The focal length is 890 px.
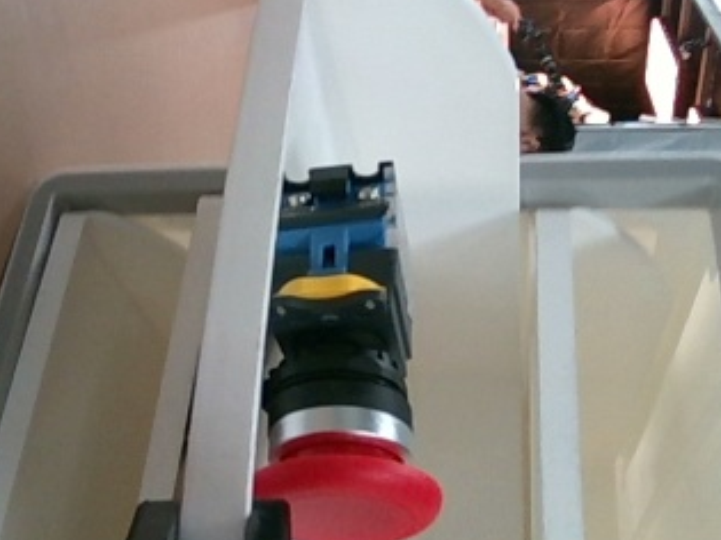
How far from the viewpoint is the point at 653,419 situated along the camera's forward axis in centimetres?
37.1

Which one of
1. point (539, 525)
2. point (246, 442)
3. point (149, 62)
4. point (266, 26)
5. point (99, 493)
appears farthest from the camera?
point (149, 62)

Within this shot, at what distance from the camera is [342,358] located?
190 mm

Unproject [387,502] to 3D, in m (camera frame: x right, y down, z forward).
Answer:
(0.005, 0.045, 0.178)

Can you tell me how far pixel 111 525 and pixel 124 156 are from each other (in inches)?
8.35

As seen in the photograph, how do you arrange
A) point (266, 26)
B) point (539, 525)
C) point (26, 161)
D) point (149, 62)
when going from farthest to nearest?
point (149, 62) > point (26, 161) > point (539, 525) > point (266, 26)

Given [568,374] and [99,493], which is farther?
[99,493]

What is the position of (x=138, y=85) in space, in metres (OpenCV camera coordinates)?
(-0.126, -0.105, 0.489)

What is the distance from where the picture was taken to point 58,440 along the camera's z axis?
341mm

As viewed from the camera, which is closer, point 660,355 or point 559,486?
point 559,486

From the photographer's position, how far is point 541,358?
31.8 cm

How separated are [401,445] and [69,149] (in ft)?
0.931

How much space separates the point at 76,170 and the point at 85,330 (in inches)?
2.79

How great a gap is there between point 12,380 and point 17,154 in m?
0.096

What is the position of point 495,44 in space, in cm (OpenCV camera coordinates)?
(4.5, -7.6, 30.2)

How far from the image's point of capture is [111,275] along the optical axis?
37.5 centimetres

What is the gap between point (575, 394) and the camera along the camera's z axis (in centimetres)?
31.3

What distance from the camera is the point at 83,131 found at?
16.63 inches

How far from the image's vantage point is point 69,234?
37.0 cm

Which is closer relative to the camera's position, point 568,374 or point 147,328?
point 568,374

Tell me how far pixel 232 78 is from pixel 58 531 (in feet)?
1.373

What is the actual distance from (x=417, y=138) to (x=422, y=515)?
15.2 cm

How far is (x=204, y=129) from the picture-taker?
60.9 cm
